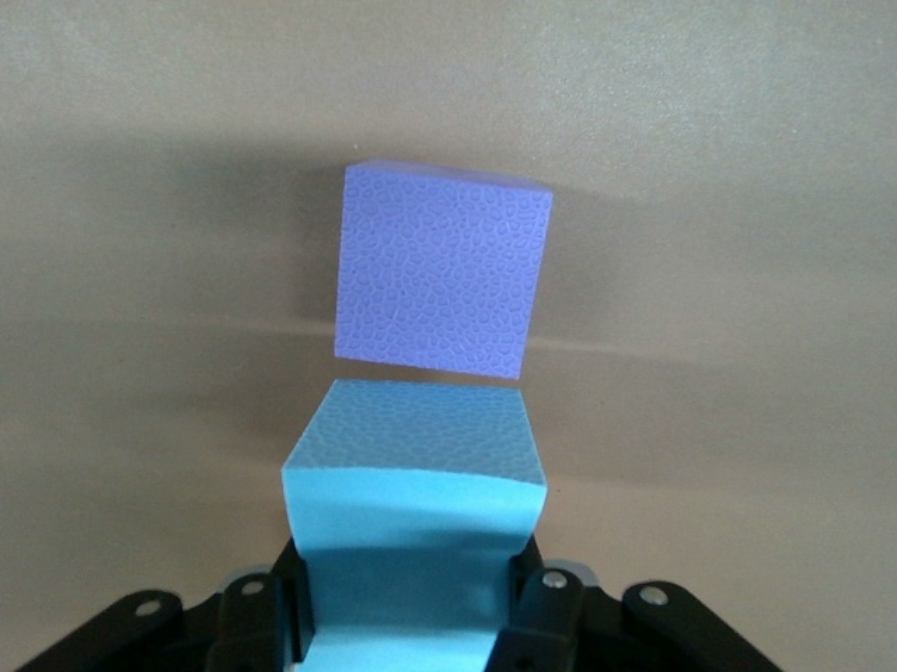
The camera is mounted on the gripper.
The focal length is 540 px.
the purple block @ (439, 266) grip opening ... 59 mm
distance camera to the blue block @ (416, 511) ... 124 mm
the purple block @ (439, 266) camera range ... 160 mm
